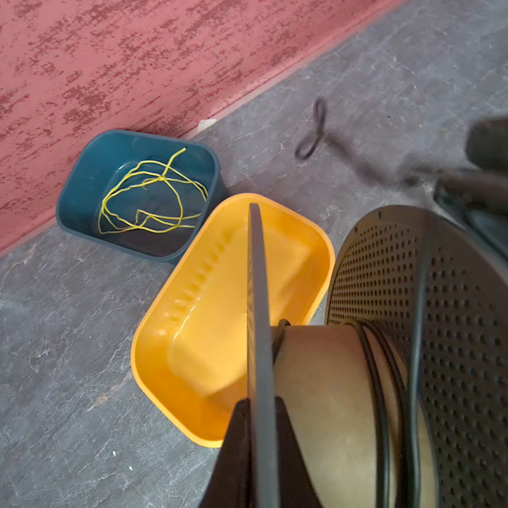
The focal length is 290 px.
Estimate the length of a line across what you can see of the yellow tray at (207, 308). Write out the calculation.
True span ≈ 24.7 cm
Edge pixels: (164, 413), (296, 213)
Span in the image = √((296 − 164)² + (413 − 213)²) = 240 px
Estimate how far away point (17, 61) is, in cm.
33.3
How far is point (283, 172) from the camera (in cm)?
42.4
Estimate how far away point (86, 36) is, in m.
0.342
